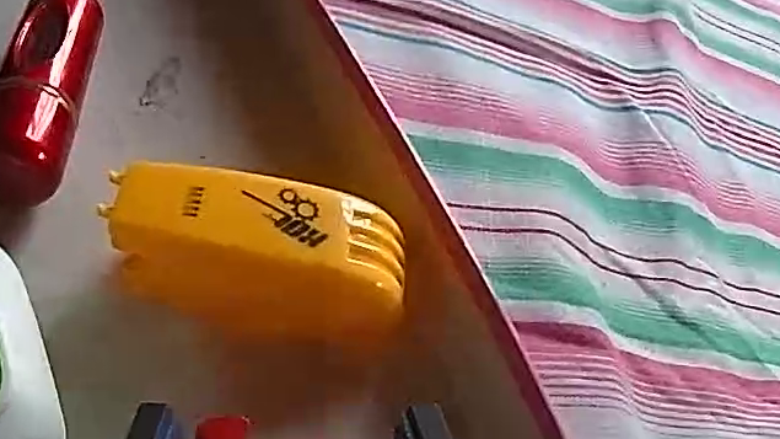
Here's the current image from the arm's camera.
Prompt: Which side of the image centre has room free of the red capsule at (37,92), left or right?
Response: Right.

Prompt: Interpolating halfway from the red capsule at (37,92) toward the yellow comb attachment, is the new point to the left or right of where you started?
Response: Right.

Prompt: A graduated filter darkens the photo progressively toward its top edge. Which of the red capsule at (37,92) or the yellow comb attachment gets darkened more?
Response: The red capsule.

